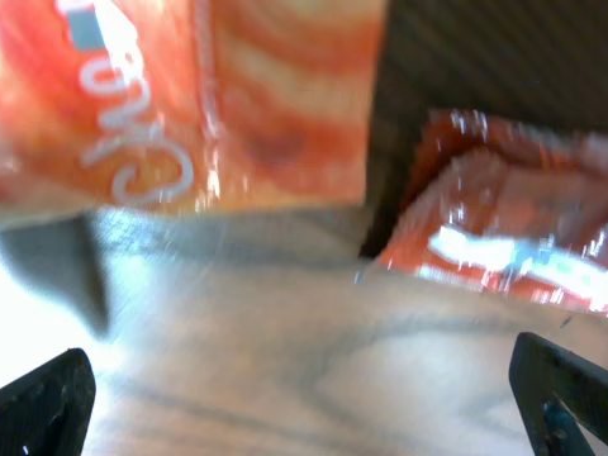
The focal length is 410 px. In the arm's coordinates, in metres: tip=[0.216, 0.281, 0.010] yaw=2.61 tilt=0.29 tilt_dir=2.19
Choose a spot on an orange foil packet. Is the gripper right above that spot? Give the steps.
Orange foil packet: pixel (551, 219)
Where the gripper would land: (272, 317)
Gap right in the picture ≈ 0.060 m
Gap up in the picture ≈ 0.033 m
Picture right, in the arm's axes = (cos(yaw), sin(yaw)) = (cos(2.61), sin(2.61)) = (-0.862, 0.507)
Picture up, in the arm's axes = (-sin(yaw), cos(yaw)) = (-0.507, -0.862)
Move = gap right · picture right + gap up · picture up = 0.060 · (-0.862, 0.507) + 0.033 · (-0.507, -0.862) = (-0.068, 0.002) m
Target = tip + move = (0.216, 0.281) + (-0.068, 0.002) = (0.148, 0.283) m
Length of the move = √((-0.068)² + 0.002²) = 0.068 m
Lined up (within 0.02 m)? 0.068 ≥ 0.02, so no
